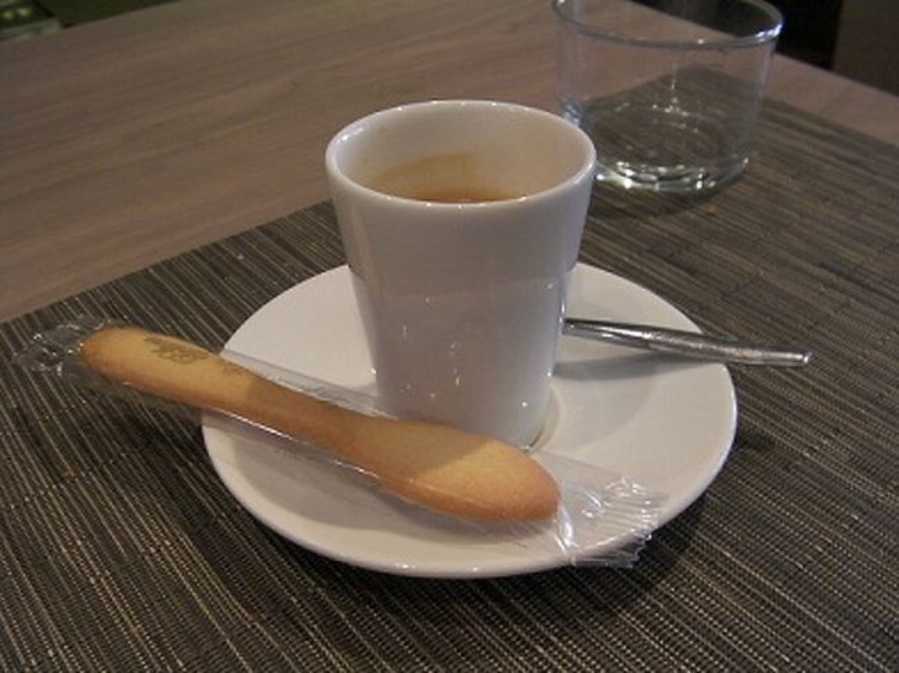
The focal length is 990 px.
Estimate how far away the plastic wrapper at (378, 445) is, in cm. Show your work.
Edges: (31, 338), (647, 536)
Actual size ≈ 15.1 cm
Size in pixels = √((647 - 31)² + (536 - 338)²) = 647 px
Depth = focal length · actual size / size in pixels = 990 · 15.1 / 647 = 23.1 cm
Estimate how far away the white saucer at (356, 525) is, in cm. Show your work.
Edges: (201, 428), (736, 422)
Actual size ≈ 13.7 cm
Size in pixels = √((736 - 201)² + (428 - 422)²) = 535 px
Depth = focal length · actual size / size in pixels = 990 · 13.7 / 535 = 25.4 cm
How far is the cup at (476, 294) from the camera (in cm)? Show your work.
Edges: (469, 101), (469, 431)
Actual size ≈ 7.8 cm
Size in pixels = 431 - 101 = 330 px
Depth = focal length · actual size / size in pixels = 990 · 7.8 / 330 = 23.4 cm
